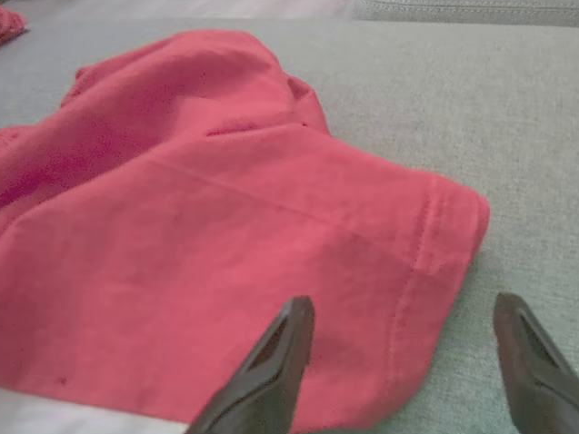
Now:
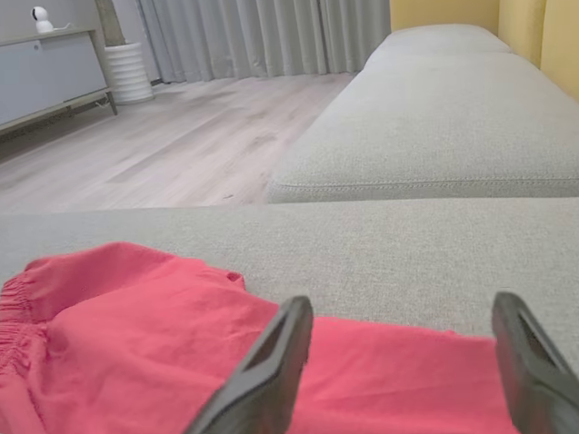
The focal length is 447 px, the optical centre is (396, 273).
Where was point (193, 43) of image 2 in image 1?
out of view
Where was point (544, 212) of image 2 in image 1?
out of view
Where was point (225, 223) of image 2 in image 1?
[308, 40]
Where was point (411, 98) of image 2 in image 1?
out of view
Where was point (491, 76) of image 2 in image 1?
out of view
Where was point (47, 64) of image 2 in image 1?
out of view
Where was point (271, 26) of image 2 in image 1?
out of view
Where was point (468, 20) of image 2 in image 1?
out of view
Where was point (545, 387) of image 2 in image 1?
on the gripper
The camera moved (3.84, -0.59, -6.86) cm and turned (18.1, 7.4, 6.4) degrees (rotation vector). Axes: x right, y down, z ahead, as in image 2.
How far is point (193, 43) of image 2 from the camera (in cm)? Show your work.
In image 1: out of view, so can't triangulate
Depth ≈ 352.4 cm
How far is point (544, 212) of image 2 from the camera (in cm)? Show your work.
In image 1: out of view, so can't triangulate
Depth ≈ 40.4 cm
